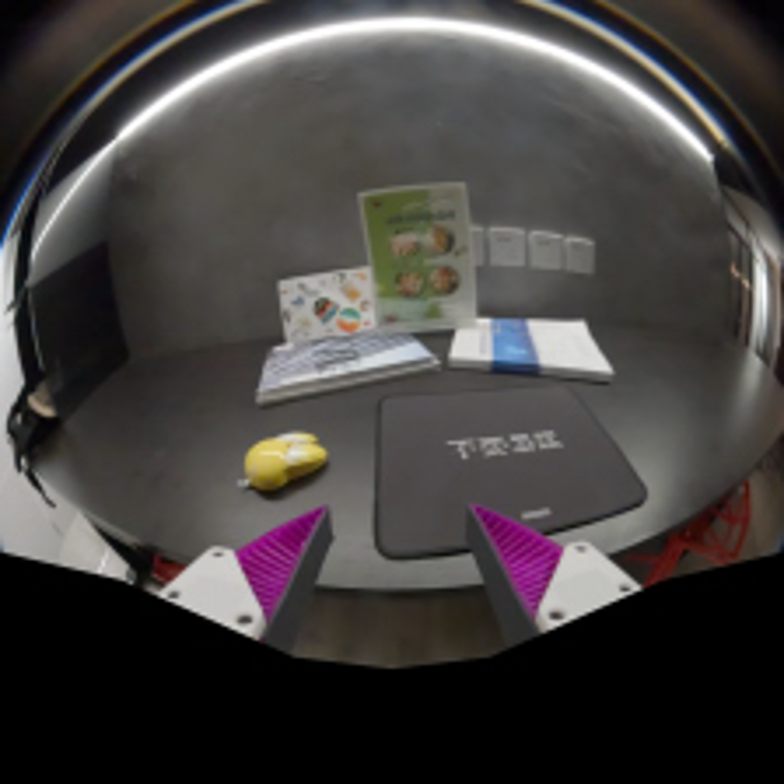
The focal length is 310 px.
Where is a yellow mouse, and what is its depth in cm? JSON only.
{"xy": [281, 460], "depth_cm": 29.6}
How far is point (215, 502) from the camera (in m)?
0.283
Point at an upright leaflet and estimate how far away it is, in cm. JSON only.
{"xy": [414, 250], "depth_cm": 56.9}
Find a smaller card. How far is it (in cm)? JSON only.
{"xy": [330, 302], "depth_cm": 66.3}
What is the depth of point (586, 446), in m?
0.311
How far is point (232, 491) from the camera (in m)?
0.298
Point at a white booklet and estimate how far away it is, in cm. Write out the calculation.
Position in the image: (344, 362)
Endpoints: (259, 378), (420, 344)
Span in pixels = √((420 − 259)² + (378 − 344)²) = 165 px
Actual span ≈ 30.7 cm
Depth = focal length × actual span / span in pixels = 310 × 30.7 / 165 = 57.7 cm
